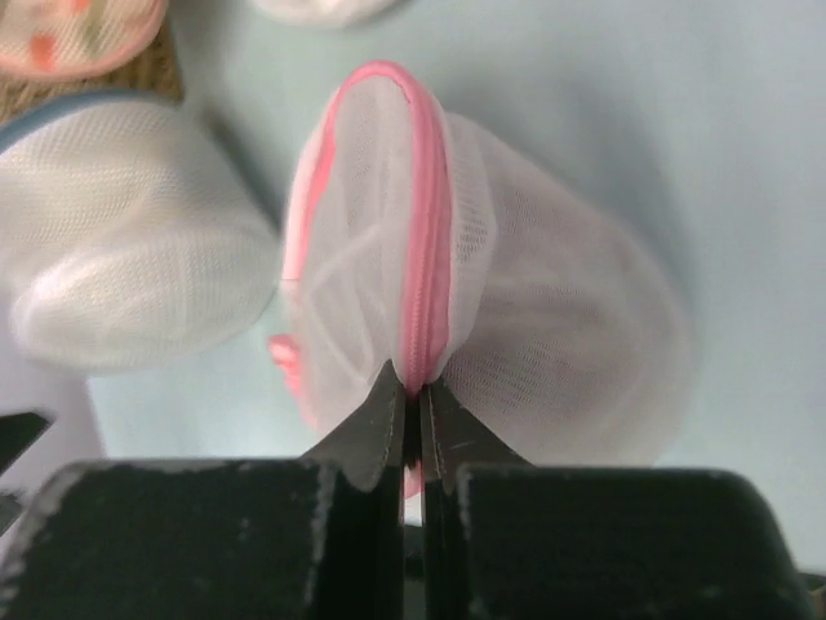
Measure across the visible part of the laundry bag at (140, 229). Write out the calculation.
Real span ≈ 17.8 cm
Edges: (140, 94), (140, 366)
Span in the image = 366 − 94 = 272 px
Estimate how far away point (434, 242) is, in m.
0.119
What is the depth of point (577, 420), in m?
0.173
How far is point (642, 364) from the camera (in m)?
0.197
